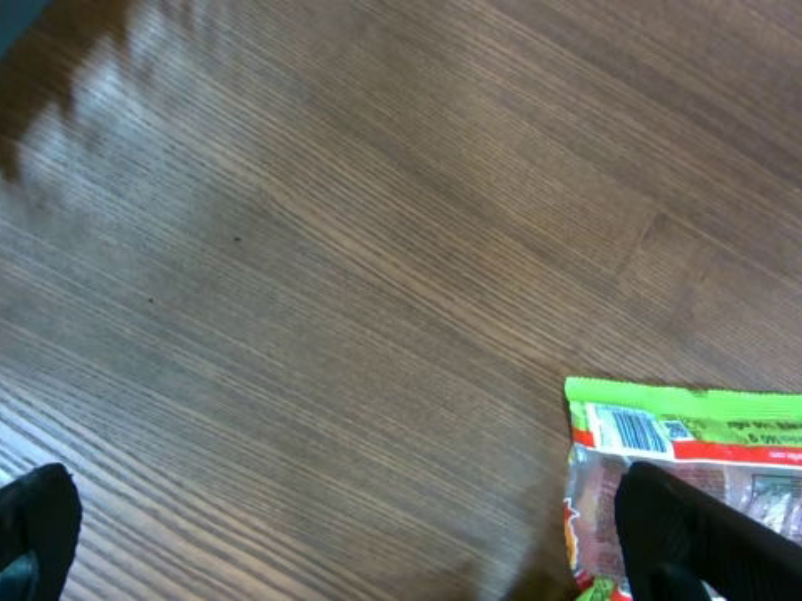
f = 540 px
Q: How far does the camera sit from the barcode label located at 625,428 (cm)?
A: I'd say 25.5cm.
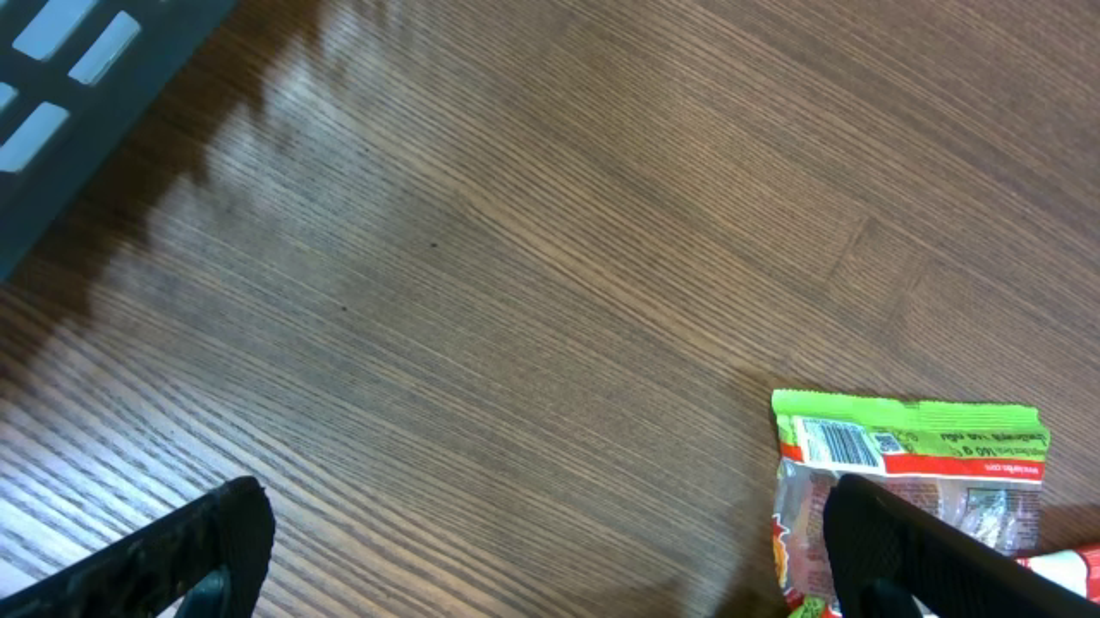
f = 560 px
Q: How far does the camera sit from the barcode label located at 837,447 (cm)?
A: I'd say 25.2cm.
